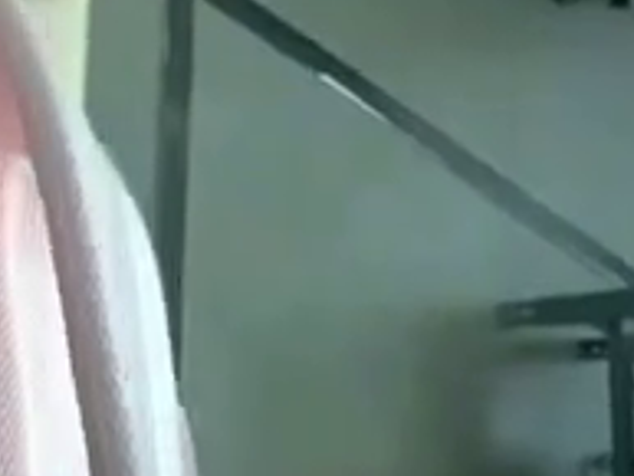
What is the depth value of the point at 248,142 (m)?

It's about 2.17 m away.

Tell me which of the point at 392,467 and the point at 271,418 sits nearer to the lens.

I'd say the point at 271,418.

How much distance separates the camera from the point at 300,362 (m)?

Estimated at 2.20 m.

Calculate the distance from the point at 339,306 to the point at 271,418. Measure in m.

About 0.36 m.

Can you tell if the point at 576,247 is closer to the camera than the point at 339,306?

No

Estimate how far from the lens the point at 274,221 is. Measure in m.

The depth is 2.20 m.

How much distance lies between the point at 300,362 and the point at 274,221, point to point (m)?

0.29 m or so.

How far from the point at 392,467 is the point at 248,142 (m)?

Roughly 0.81 m in a straight line.

